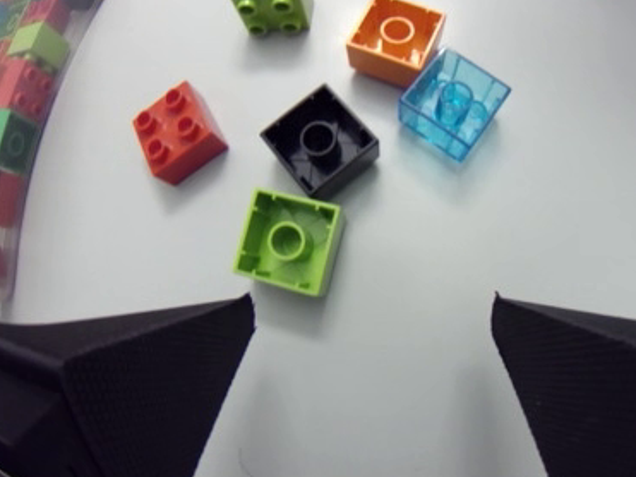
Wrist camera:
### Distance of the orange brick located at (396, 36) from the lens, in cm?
14.3

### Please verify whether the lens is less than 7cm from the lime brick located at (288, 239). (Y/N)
N.

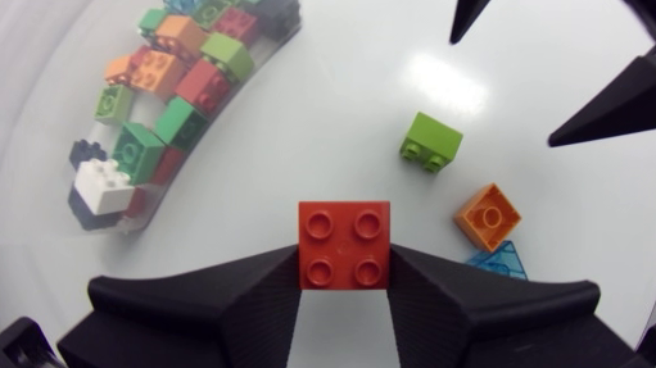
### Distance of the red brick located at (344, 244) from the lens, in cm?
9.5

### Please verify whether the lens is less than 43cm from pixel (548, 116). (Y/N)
Y.

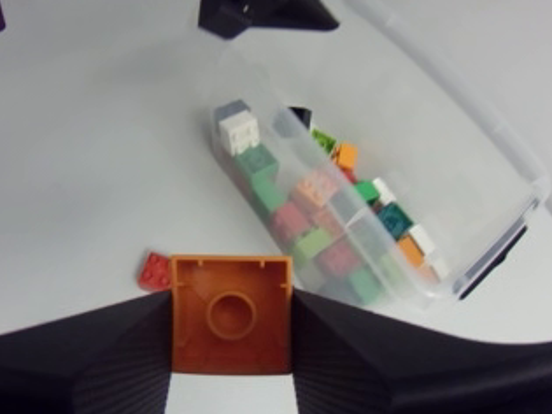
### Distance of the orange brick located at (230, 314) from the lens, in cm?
9.9

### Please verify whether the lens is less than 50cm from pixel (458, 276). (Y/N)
Y.

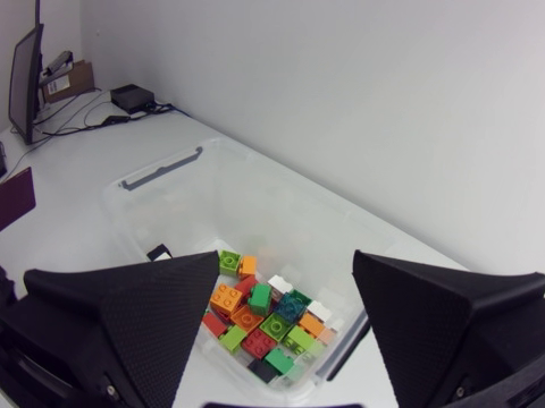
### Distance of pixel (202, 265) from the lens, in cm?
9.4

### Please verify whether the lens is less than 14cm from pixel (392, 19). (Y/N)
N.

